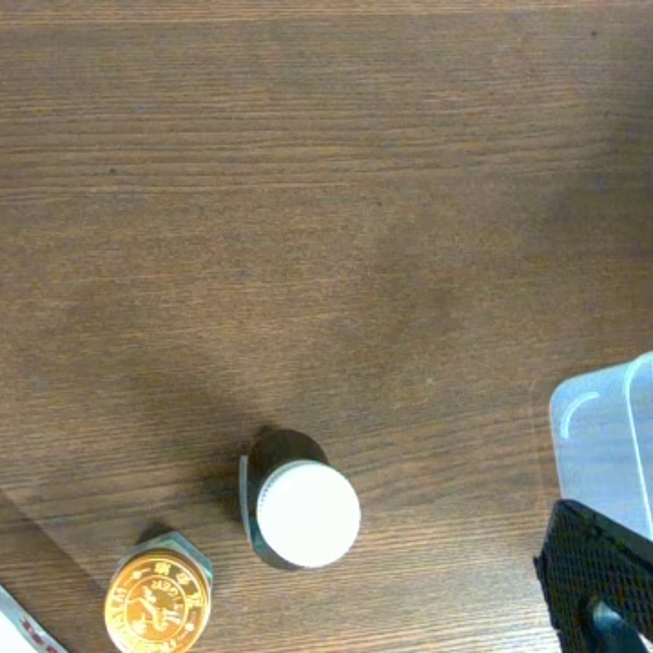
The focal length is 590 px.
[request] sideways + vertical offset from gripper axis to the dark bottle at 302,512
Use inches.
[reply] Go 0.5 in right and 2.1 in down.
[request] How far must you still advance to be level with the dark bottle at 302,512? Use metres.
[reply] 0.062 m along the approach axis.
